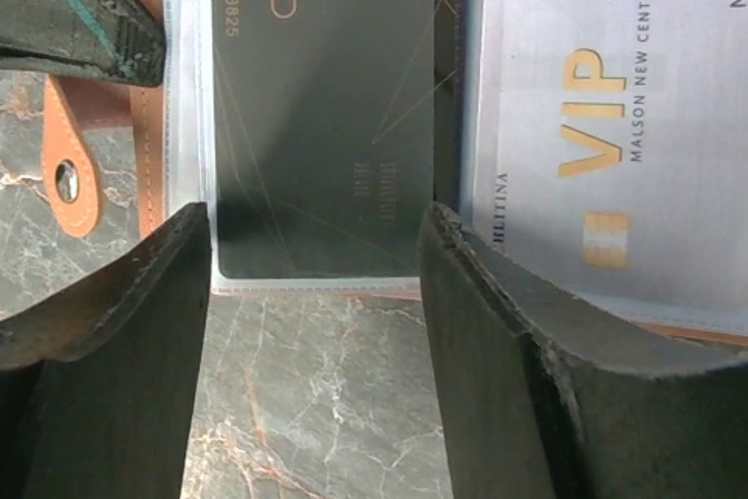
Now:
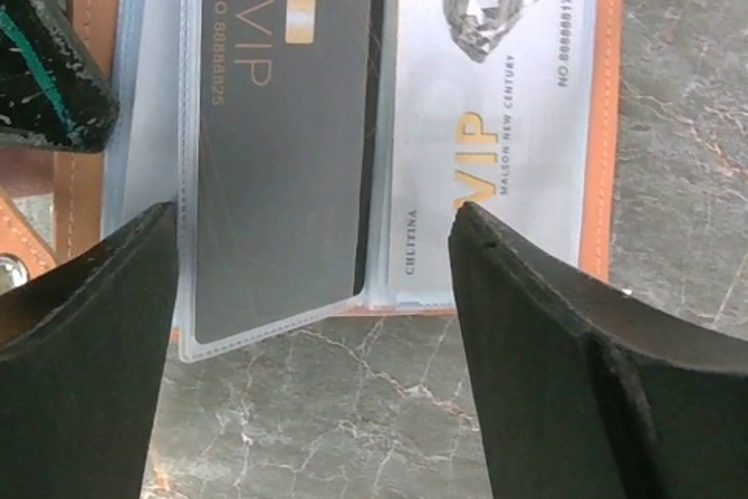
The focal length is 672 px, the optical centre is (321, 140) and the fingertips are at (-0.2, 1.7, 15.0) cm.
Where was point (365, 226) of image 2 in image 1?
[455, 186]
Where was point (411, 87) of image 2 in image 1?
[501, 21]
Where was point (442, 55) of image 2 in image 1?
out of view
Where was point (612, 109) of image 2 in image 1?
out of view
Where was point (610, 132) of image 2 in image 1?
out of view
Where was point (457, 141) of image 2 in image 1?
[565, 87]
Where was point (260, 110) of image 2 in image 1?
[285, 43]
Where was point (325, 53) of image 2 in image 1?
out of view
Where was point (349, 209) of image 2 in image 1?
[418, 166]
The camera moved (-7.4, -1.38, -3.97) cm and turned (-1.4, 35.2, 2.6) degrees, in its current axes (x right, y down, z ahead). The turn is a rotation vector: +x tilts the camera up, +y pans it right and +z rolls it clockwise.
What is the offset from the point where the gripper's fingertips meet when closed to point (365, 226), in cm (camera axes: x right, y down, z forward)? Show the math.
Same point in image 1: (455, 186)
Lens distortion: small
With the camera's turn undone = (455, 186) rotated by (1.4, -35.2, -2.6) degrees = (25, 175)
Disparity in x = 25 - 365 = -340 px
Pixels from centre = 25 - 321 = -296 px
Depth = (focal length * move right - pixels from centre * move ahead) / disparity = (672 * (-7.4) - (-296) * (-3.97)) / (-340) = (-4972.8 - 1175.12) / (-340) = -6147.92 / (-340) = 18.1 cm
Right of the camera = (x - centre x) * depth / focal length = (365 - 321) * 18.1 / 672 = 1.2 cm
Down from the camera = (y - centre y) * depth / focal length = (226 - 140) * 18.1 / 672 = 2.3 cm
Offset = (right, down, depth) - fingertips = (1.2, 2.3, 18.1) - (-0.2, 1.7, 15.0) = (1.4, 0.6, 3.1) cm
Would the fingertips close on that exact spot? no
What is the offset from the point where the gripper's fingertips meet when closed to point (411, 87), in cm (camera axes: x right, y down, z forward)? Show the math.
Same point in image 1: (501, 21)
Lens distortion: small
With the camera's turn undone = (501, 21) rotated by (1.4, -35.2, -2.6) degrees = (67, 1)
Disparity in x = 67 - 411 = -344 px
Pixels from centre = 67 - 321 = -254 px
Depth = (focal length * move right - pixels from centre * move ahead) / disparity = (672 * (-7.4) - (-254) * (-3.97)) / (-344) = (-4972.8 - 1008.38) / (-344) = -5981.18 / (-344) = 17.4 cm
Right of the camera = (x - centre x) * depth / focal length = (411 - 321) * 17.4 / 672 = 2.3 cm
Down from the camera = (y - centre y) * depth / focal length = (87 - 140) * 17.4 / 672 = -1.4 cm
Offset = (right, down, depth) - fingertips = (2.3, -1.4, 17.4) - (-0.2, 1.7, 15.0) = (2.5, -3.1, 2.4) cm
Would the fingertips close on that exact spot? no
